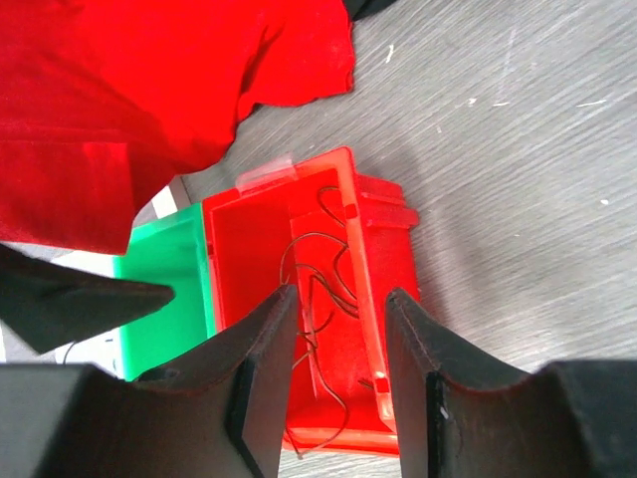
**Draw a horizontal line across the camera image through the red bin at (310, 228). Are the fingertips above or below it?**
below

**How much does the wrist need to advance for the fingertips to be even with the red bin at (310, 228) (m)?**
0.140 m

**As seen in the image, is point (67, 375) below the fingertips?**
yes

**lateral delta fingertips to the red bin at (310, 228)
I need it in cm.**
left by 2.5 cm

